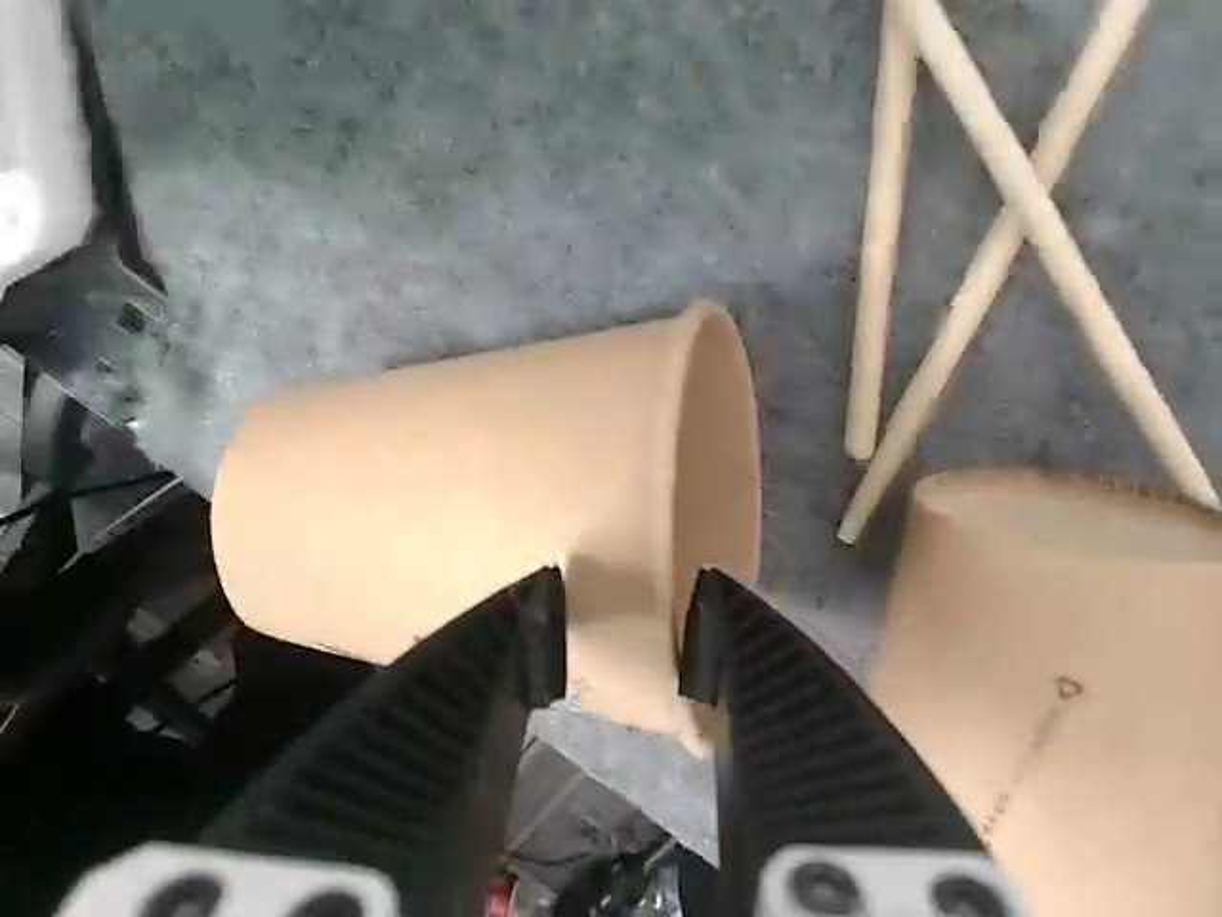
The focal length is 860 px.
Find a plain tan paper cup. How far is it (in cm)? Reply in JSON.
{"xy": [379, 501], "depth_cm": 16.1}
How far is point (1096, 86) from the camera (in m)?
0.147
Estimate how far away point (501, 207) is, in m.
0.172
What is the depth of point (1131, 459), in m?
0.172
